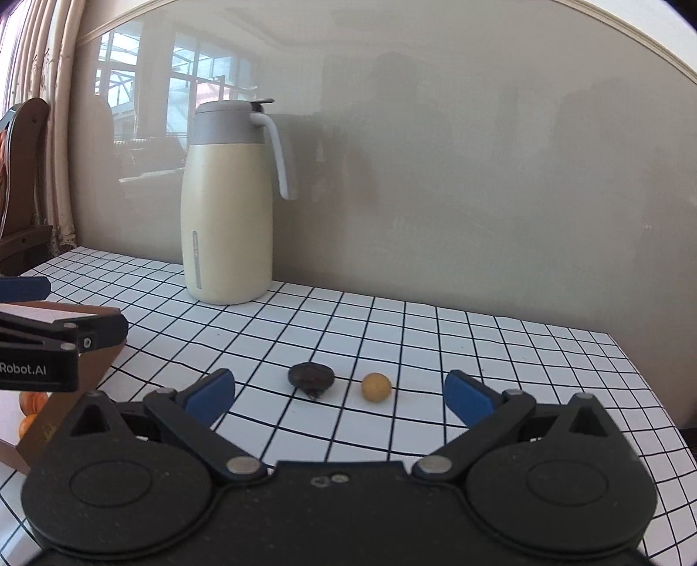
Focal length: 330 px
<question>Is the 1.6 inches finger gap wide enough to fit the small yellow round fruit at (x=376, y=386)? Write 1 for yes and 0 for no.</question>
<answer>1</answer>
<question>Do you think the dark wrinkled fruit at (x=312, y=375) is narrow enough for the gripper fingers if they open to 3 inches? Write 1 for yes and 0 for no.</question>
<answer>1</answer>
